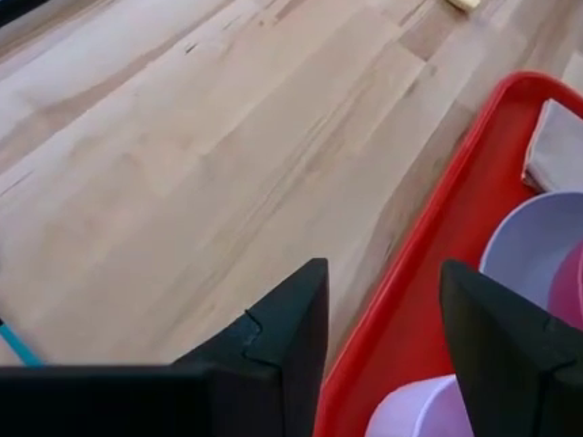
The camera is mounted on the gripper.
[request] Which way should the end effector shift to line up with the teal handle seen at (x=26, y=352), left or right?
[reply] Left!
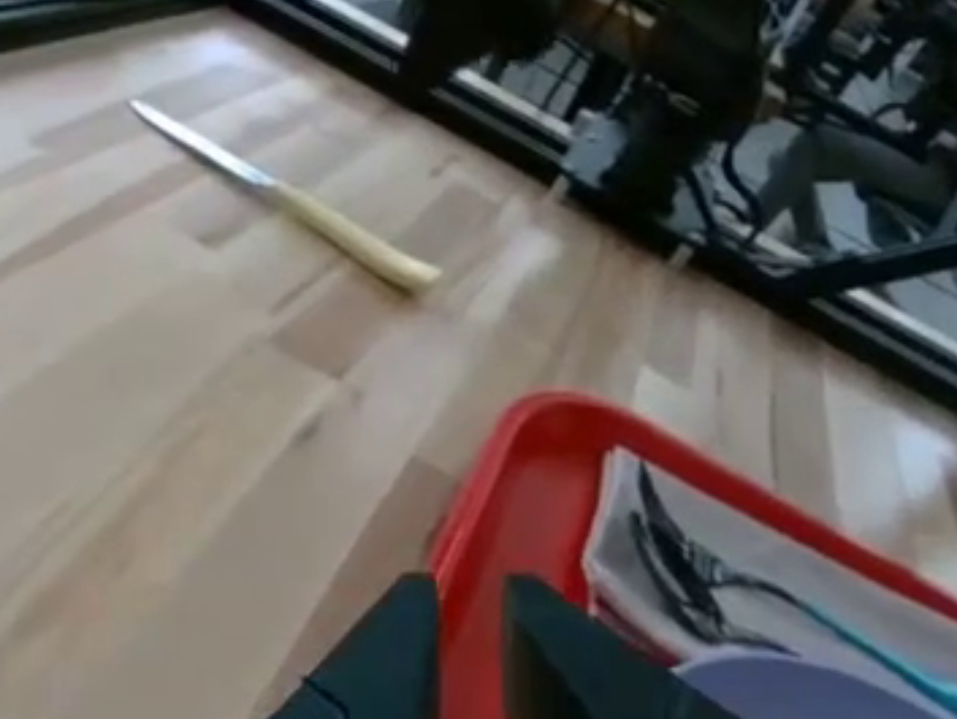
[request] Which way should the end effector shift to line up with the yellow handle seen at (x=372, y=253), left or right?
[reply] Left!
